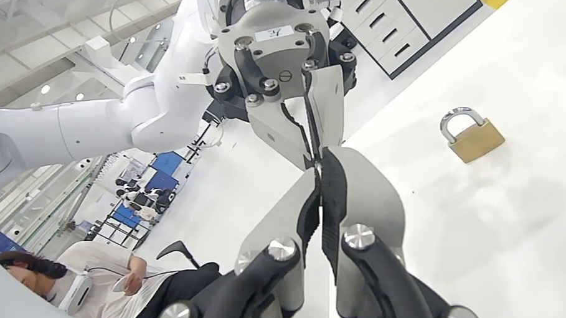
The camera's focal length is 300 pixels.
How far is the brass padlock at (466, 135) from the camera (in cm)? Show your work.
Real size ≈ 4.4 cm
Edges: (451, 148), (486, 118)
Apparent size = √((486 − 451)² + (148 − 118)²) = 46 px
Depth = focal length × real size / apparent size = 300 × 4.4 / 46 = 28.7 cm
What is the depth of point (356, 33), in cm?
209.3
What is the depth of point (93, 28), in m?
5.006
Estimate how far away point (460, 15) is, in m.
1.939
